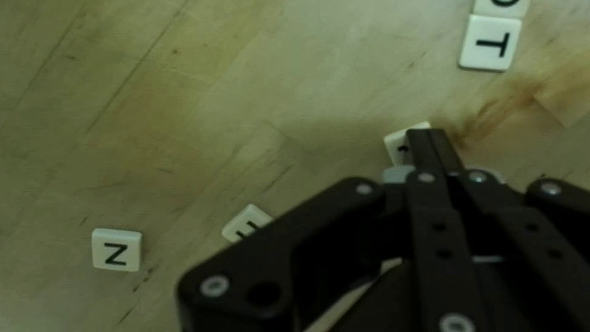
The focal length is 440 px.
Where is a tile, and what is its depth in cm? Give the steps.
Position in the image: (494, 31)
Edges: (487, 69), (493, 17)
Size in pixels = sqrt((493 - 487)**2 + (69 - 17)**2) = 52 px
Physical size ~ 1.8 cm
Distance from the camera = focal length * physical size / size in pixels = 440 * 1.8 / 52 = 15.2 cm
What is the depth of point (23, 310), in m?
0.200
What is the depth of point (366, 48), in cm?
15.7
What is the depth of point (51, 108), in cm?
15.9
